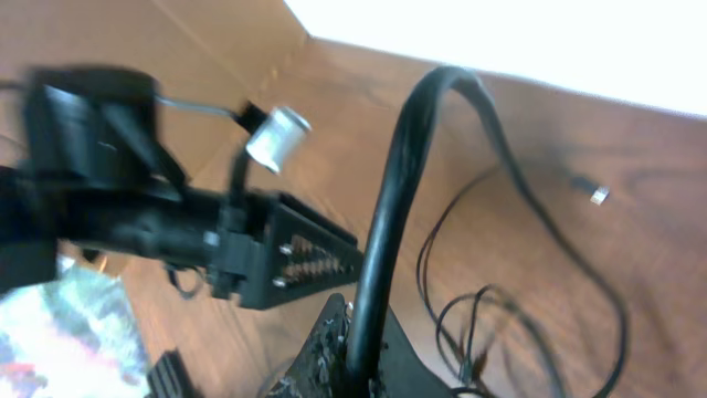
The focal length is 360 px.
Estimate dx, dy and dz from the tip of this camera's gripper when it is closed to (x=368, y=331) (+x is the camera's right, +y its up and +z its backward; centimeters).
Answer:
(0.4, 0.9, 2.5)

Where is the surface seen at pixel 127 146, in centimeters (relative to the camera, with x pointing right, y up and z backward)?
(-13.0, 3.0, -20.8)

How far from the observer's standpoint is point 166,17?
75.2 cm

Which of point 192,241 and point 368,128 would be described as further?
point 368,128

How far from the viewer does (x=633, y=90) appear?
17.36 inches

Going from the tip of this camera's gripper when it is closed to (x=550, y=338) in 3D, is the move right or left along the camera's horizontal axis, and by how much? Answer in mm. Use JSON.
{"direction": "right", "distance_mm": 219}

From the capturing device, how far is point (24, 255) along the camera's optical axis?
0.650 feet

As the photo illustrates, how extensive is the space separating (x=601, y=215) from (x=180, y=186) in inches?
17.56

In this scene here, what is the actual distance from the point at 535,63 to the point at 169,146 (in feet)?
2.606

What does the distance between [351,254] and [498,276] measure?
280mm

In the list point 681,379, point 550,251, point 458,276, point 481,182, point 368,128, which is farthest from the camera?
point 368,128

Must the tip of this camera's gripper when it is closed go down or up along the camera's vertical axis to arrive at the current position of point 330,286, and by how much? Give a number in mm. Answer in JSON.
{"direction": "down", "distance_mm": 24}

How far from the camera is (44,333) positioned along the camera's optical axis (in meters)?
0.883

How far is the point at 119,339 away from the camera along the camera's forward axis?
1011 millimetres

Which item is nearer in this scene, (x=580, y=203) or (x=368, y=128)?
(x=580, y=203)

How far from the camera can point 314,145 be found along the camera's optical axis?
73.7 cm

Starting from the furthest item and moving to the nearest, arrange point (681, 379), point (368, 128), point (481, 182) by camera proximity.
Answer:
point (368, 128) > point (481, 182) > point (681, 379)

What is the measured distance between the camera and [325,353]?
0.210ft

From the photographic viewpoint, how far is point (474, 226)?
1.605 ft

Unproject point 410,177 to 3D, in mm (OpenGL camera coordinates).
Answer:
(12, 4, -73)

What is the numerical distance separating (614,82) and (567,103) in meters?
0.059

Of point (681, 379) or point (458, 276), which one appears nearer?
point (681, 379)

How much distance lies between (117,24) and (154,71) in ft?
0.344

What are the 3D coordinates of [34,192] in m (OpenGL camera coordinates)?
(-0.177, 0.003, -0.199)

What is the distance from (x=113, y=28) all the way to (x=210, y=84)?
21.9 centimetres

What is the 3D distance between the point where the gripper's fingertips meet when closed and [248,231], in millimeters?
147

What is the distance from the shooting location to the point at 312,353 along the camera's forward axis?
0.066 meters
